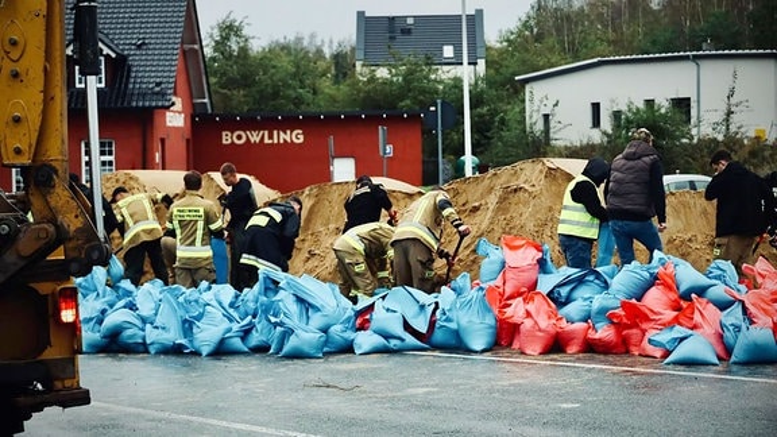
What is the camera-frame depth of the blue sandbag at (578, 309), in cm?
1413.3
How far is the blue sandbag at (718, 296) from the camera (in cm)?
1337.5
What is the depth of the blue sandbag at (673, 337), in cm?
1300.0
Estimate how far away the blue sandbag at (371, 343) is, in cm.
1421.1
